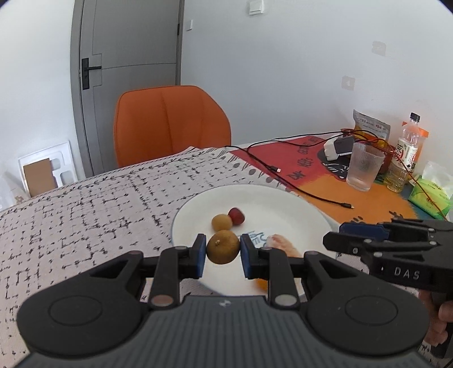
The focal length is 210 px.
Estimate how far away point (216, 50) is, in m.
1.131
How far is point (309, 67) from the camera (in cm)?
73.4
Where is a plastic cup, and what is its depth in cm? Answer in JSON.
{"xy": [367, 158], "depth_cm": 39.3}
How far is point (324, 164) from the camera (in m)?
0.550
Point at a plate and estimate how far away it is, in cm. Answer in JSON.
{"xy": [271, 211], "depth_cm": 31.8}
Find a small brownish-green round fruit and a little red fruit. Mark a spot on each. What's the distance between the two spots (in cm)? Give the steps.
Small brownish-green round fruit: at (222, 221), depth: about 27.6 cm
Little red fruit: at (238, 217), depth: about 29.1 cm
Gap across the image: about 2.2 cm
Depth gap = 29.1 - 27.6 = 1.5 cm
Distance = sqrt(gap across the image^2 + depth gap^2) = sqrt(2.2^2 + 1.5^2) = 2.7 cm
